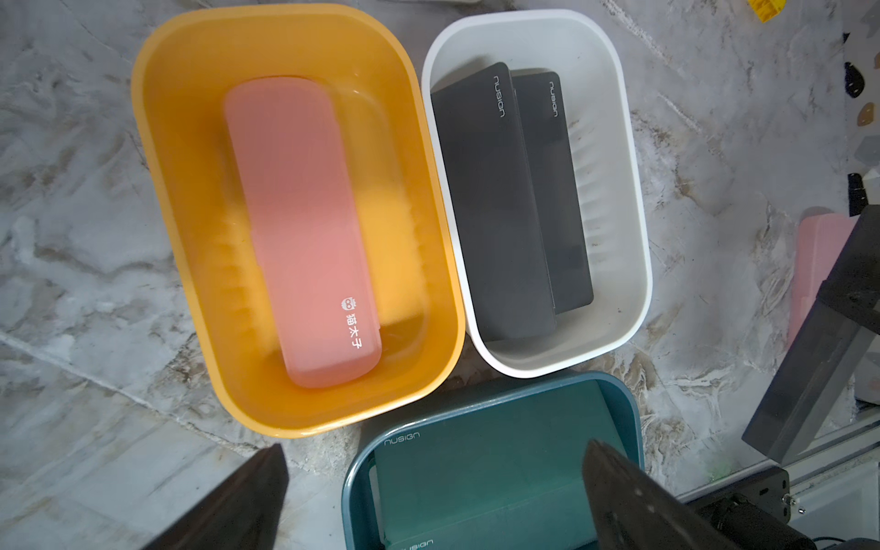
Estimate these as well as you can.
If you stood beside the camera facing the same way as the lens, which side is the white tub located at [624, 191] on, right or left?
Right.
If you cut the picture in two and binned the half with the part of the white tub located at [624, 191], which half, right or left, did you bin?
Right.
